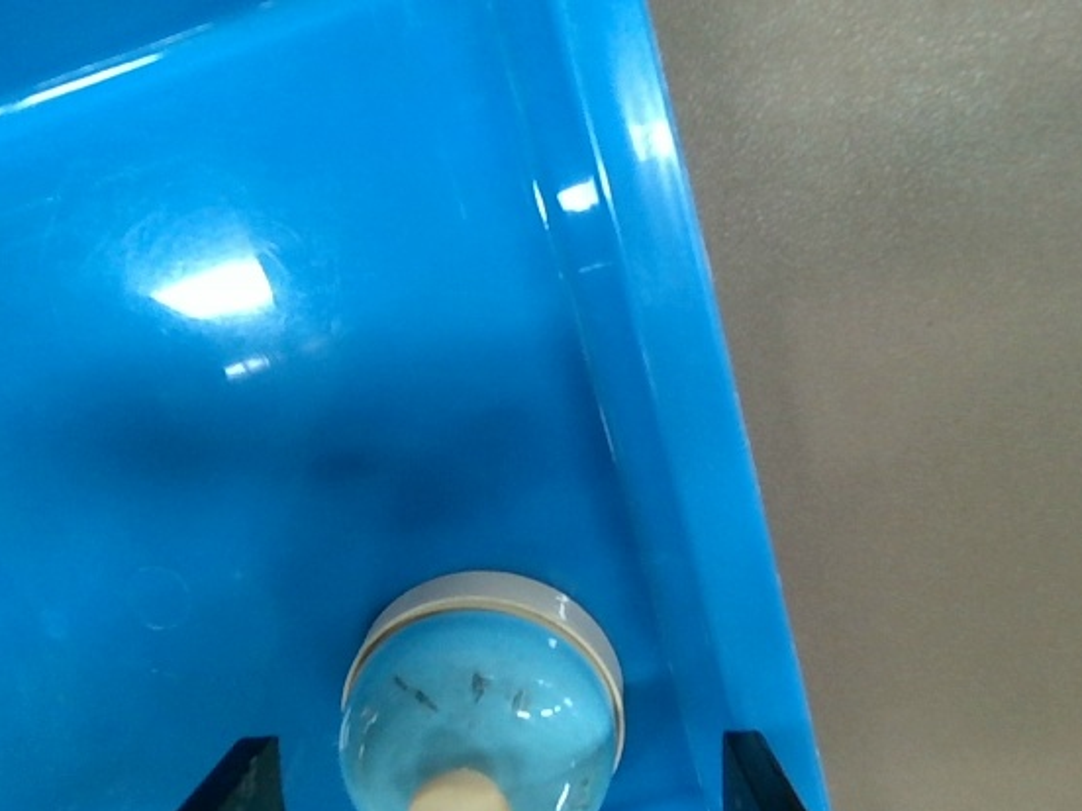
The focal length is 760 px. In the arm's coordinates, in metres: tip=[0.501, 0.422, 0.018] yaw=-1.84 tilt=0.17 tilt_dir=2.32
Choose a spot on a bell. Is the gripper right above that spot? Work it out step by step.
Bell: at (479, 725)
Spot straight below the gripper: (501, 749)
Gap right in the picture ≈ -0.002 m
Gap up in the picture ≈ 0.017 m
Picture right, in the arm's axes = (cos(yaw), sin(yaw)) = (cos(-1.84), sin(-1.84)) = (-0.266, -0.964)
Picture up, in the arm's axes = (-sin(yaw), cos(yaw)) = (0.964, -0.266)
Move = gap right × picture right + gap up × picture up = -0.002 × (-0.266, -0.964) + 0.017 × (0.964, -0.266) = (0.017, -0.003) m
New position = tip + move = (0.501, 0.422) + (0.017, -0.003) = (0.518, 0.419) m
Distance to move = √(0.017² + (-0.003)²) = 0.017 m
Lined up (within 0.02 m)? 0.017 < 0.02, so yes
